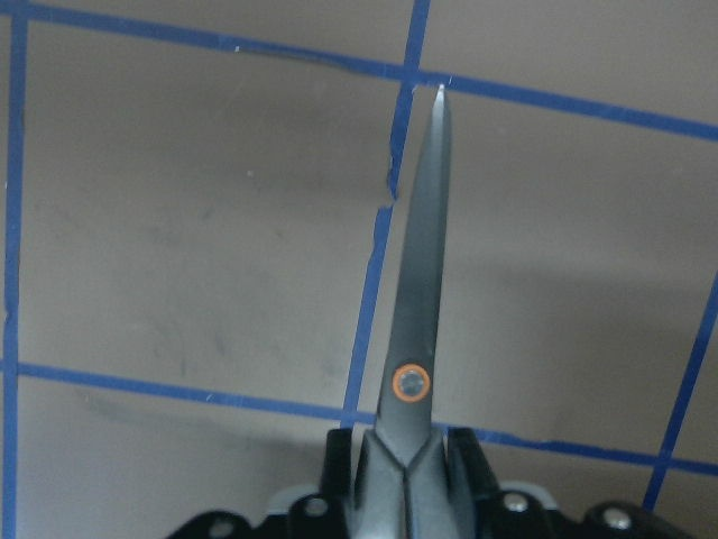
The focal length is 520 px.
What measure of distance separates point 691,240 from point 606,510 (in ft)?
1.019

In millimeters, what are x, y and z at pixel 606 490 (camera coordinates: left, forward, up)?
(-186, 393, -165)

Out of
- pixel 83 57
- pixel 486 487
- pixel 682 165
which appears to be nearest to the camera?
pixel 486 487

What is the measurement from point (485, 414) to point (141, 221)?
0.896 ft

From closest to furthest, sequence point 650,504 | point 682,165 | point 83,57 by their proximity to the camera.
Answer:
point 83,57
point 682,165
point 650,504

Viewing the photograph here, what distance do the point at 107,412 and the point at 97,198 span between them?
0.152 m

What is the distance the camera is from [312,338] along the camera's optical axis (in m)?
0.362

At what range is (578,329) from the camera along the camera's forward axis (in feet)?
1.198

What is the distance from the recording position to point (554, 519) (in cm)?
11.4

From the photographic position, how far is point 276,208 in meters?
0.342

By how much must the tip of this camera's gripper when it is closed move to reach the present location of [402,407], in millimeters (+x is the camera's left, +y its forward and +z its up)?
(0, -11, 19)

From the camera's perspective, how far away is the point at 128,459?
1.241 feet

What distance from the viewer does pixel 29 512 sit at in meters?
0.386

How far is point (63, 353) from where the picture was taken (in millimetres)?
360

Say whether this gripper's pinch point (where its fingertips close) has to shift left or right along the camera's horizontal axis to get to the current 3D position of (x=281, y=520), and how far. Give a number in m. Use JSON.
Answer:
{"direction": "left", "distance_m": 0.030}

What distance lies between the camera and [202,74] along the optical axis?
1.059ft

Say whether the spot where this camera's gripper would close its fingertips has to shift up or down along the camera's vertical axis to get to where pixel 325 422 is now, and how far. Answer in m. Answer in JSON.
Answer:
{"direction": "down", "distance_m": 0.051}

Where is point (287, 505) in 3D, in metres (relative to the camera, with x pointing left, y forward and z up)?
(0.016, 0.115, -0.052)

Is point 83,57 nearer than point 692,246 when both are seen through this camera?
Yes

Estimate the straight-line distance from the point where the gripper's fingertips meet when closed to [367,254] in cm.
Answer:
20.2

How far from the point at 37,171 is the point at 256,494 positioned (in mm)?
270

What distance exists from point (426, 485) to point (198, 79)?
27.9cm

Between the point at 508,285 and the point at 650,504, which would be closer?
the point at 508,285

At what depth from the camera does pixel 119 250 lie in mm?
345

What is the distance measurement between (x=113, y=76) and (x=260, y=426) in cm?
25.1

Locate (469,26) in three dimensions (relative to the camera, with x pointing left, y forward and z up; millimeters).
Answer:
(-67, 320, 151)
